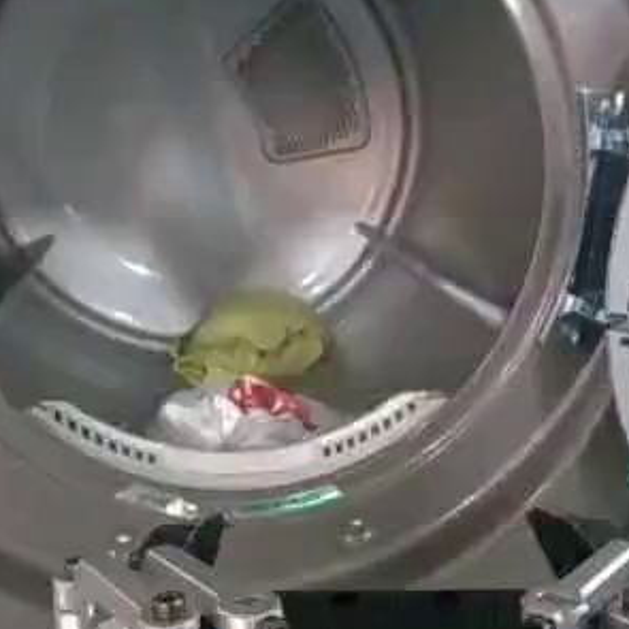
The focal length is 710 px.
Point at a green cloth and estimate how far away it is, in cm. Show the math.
Position in the image: (259, 335)
Endpoints: (177, 344), (325, 332)
Apparent size = √((325 - 177)² + (344 - 332)²) = 148 px
Physical size ≈ 2.7 cm
Depth = focal length × physical size / apparent size = 710 × 2.7 / 148 = 13.0 cm
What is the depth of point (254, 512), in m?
0.065
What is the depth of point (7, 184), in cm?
12.9
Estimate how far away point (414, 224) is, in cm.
12.4
